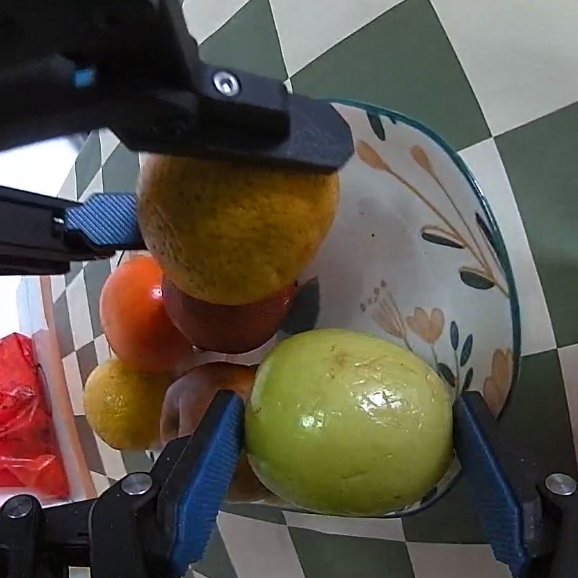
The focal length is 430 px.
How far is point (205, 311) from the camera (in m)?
0.152
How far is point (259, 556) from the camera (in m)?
0.233
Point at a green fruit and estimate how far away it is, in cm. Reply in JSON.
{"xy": [347, 417], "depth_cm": 9.6}
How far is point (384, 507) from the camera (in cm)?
9.8
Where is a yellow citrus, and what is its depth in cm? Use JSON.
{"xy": [231, 232], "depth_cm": 10.3}
